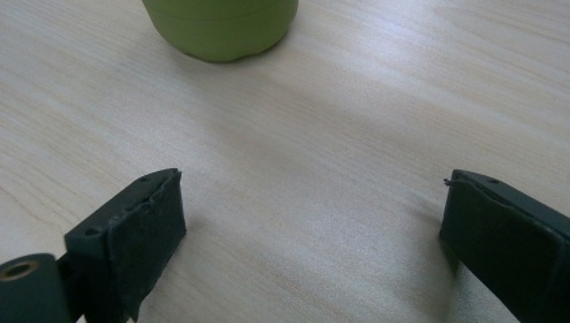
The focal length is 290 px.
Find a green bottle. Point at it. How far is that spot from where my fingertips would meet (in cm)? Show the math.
Where the fingertips would meet: pixel (307, 178), depth ≈ 11.2 cm
Green bottle: pixel (222, 30), depth ≈ 11.7 cm
Forward = object depth − fingertip depth = 11.7 − 11.2 = 0.5 cm
Right of the fingertips ≈ -3.4 cm
Down from the fingertips ≈ -5.9 cm
Distance = √(forward² + right² + down²) = √(0.5² + (-3.4)² + (-5.9)²) = 6.8 cm
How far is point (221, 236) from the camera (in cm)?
10.1
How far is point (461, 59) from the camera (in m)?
0.14
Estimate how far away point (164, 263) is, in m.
0.08
